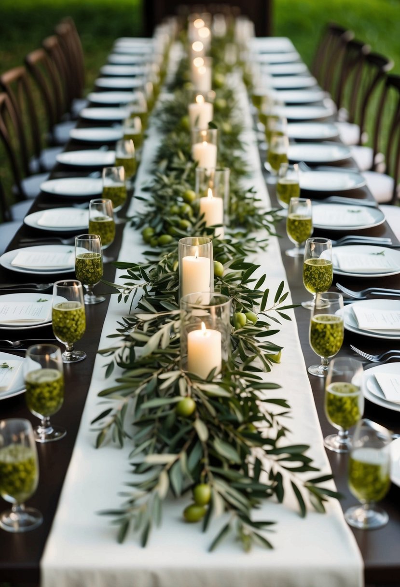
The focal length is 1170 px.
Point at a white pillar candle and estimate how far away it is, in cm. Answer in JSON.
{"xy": [204, 351], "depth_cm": 223.0}
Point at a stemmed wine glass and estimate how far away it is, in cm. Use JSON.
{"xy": [369, 474], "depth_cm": 196.0}
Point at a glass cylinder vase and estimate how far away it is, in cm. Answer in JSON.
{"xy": [204, 333], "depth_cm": 223.7}
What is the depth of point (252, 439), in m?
2.061
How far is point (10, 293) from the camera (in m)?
2.890
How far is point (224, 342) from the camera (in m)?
2.272
